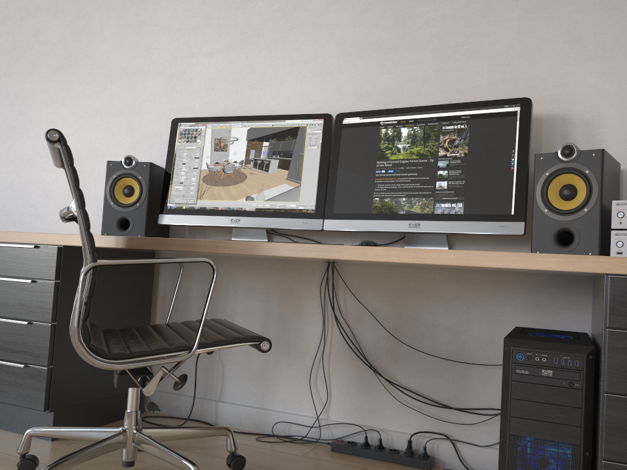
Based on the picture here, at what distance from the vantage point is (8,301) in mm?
2144

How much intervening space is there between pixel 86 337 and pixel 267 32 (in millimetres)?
1587

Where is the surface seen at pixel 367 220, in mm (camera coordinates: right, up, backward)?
(194, 52, -2082)

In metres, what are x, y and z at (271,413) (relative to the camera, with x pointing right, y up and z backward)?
(-0.17, -0.72, -2.32)

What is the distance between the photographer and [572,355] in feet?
4.65

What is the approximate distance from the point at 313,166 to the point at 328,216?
0.69 ft

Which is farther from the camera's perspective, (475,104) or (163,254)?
(163,254)

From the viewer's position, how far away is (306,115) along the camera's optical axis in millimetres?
2265

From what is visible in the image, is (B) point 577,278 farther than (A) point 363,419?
No

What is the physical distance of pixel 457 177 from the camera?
196cm

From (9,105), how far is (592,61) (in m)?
2.81

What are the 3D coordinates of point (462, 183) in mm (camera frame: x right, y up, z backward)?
(503, 173, -1945)

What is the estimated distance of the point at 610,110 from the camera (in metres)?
1.94

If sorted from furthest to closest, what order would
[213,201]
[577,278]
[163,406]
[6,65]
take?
[6,65], [163,406], [213,201], [577,278]

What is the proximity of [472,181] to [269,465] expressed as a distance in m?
1.18

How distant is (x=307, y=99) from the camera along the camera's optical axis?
2388 mm

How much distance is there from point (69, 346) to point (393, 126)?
145 centimetres

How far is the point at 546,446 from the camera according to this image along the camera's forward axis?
4.66 feet

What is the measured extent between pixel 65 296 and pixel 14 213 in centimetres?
117

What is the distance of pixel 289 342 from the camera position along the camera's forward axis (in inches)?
91.8

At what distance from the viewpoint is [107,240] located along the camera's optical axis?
78.0 inches

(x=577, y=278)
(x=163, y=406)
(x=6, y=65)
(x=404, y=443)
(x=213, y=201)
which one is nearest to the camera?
(x=577, y=278)
